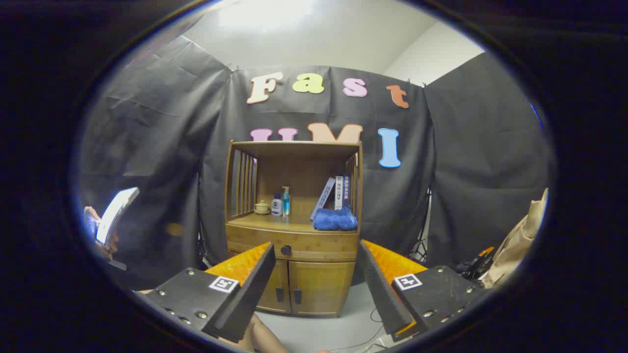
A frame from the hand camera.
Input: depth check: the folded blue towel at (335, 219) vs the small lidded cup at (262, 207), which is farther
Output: the small lidded cup
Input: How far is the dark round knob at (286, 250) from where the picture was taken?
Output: roughly 53.1 centimetres
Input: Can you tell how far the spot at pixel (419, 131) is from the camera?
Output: roughly 100.5 centimetres
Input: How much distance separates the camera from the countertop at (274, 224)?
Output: roughly 66.0 centimetres
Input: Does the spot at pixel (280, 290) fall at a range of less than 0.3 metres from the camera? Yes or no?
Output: no
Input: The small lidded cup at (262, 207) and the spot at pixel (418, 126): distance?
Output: roughly 129.9 centimetres
